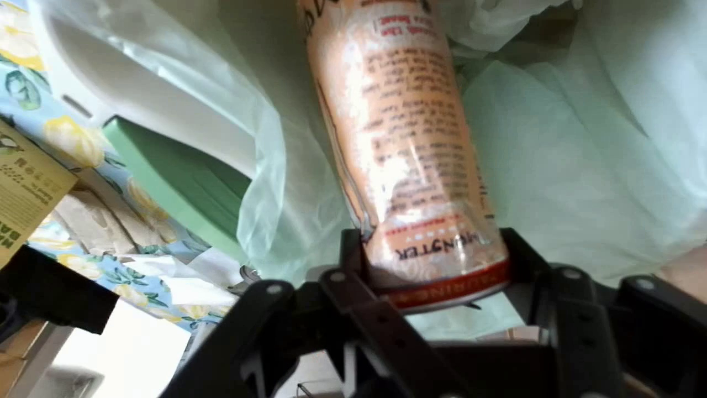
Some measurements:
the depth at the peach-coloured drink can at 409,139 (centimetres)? About 13.9 cm.
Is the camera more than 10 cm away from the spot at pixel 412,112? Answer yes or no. Yes.
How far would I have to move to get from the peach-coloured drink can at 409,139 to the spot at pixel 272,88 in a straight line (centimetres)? About 5.4 cm.
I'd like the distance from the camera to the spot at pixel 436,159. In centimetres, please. About 13.8 cm.
